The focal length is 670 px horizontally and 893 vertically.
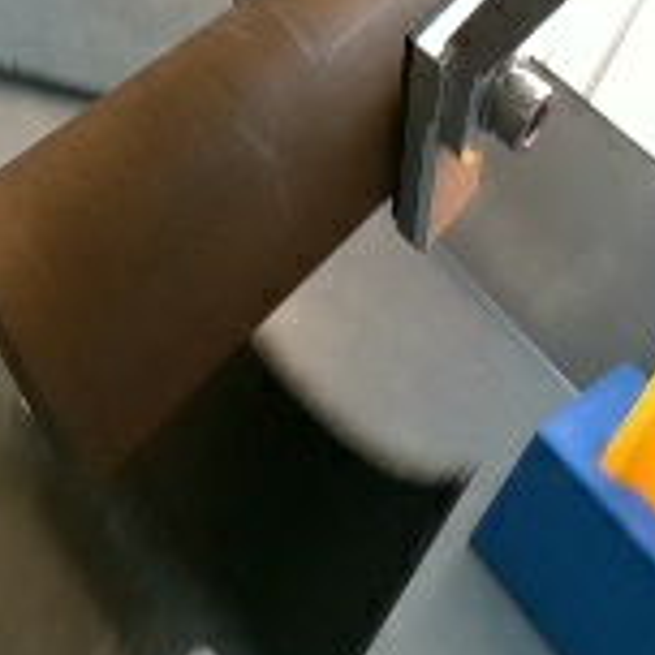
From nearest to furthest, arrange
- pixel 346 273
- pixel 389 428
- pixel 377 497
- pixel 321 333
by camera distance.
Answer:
pixel 377 497
pixel 389 428
pixel 321 333
pixel 346 273

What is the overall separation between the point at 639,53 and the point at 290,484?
0.558 m

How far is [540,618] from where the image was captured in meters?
0.280

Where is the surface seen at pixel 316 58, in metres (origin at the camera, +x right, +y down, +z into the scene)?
(-0.002, -0.034, 0.110)

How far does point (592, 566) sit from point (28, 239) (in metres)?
0.241

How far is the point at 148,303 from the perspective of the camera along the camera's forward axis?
9.8 centimetres

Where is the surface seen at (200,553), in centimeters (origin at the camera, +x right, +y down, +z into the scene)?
(-3.5, 4.7, 18.9)

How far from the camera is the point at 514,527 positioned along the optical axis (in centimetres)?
28.4

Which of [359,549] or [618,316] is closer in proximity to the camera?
[359,549]

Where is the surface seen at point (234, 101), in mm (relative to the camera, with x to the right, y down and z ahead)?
(-15, -27, 104)

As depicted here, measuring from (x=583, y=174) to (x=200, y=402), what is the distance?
45.0 cm

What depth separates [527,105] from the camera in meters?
0.110

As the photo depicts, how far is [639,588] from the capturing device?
25.9 cm

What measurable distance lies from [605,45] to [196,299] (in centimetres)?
60.7

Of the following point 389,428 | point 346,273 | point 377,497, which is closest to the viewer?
point 377,497

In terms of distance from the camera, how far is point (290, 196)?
10.9 centimetres

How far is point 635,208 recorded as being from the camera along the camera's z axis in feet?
1.742

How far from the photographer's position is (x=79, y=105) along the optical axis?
1.173 feet

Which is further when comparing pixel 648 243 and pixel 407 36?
pixel 648 243

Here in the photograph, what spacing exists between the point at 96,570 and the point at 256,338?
0.058 m

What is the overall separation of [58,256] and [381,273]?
374mm

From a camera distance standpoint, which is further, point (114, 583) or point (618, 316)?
point (618, 316)

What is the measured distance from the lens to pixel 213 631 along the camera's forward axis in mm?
177
